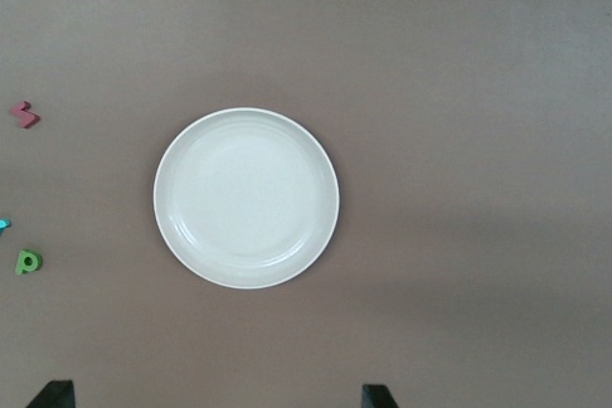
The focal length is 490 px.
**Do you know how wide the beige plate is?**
20.0 cm

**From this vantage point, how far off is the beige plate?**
54.1 cm

